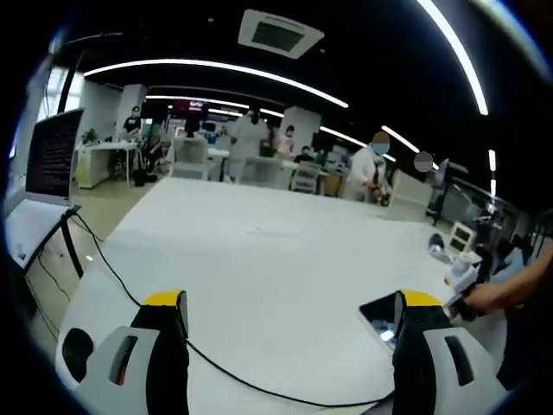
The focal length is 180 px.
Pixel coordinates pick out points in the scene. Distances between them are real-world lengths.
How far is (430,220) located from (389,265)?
1905 millimetres

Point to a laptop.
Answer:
(47, 160)

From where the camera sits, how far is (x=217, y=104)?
16.639 feet

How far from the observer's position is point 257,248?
0.53m

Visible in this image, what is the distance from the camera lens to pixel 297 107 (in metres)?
5.55

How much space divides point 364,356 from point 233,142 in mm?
2587

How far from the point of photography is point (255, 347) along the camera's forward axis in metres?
0.23

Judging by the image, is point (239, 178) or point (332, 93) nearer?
point (239, 178)

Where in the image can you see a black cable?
(129, 294)

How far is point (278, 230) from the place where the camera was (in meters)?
0.68

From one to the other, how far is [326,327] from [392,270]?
0.40 m

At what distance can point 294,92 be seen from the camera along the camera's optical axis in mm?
5113

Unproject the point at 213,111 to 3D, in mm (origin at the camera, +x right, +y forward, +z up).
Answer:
(-2455, 5162, 3298)

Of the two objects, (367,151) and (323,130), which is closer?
(367,151)

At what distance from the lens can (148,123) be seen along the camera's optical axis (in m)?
2.49

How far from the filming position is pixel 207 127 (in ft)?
17.42

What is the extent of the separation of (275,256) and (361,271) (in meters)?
0.28

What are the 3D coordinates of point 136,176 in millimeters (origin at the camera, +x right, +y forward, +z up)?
(-3045, 2714, 672)

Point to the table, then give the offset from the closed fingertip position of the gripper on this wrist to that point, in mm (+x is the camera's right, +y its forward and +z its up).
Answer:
[259,251], offset (-77, 397, -69)

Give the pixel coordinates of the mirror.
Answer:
(380,313)
